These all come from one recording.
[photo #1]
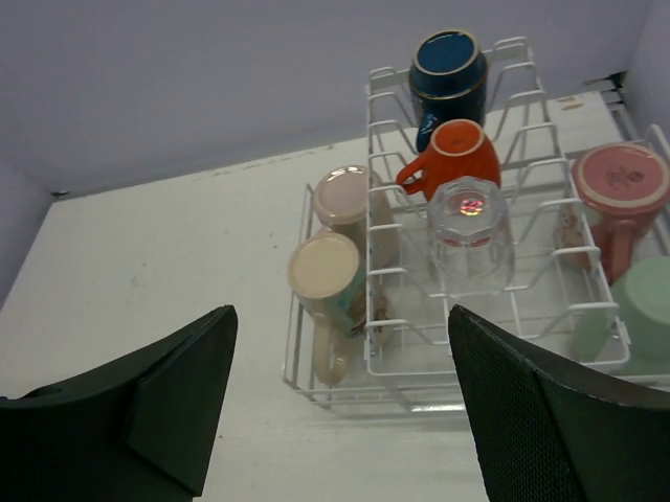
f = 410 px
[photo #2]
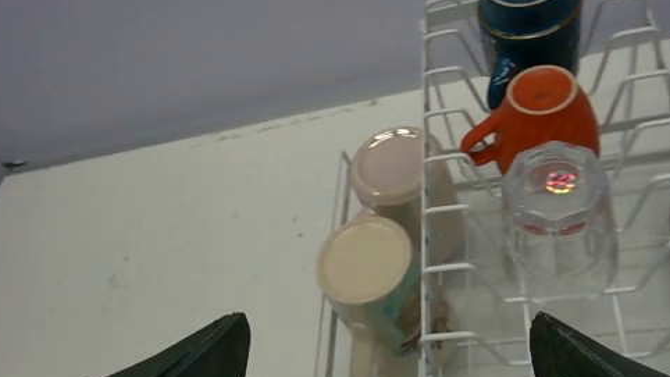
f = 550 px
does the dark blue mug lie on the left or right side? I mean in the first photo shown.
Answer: Right.
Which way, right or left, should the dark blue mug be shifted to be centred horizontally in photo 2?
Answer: Left.
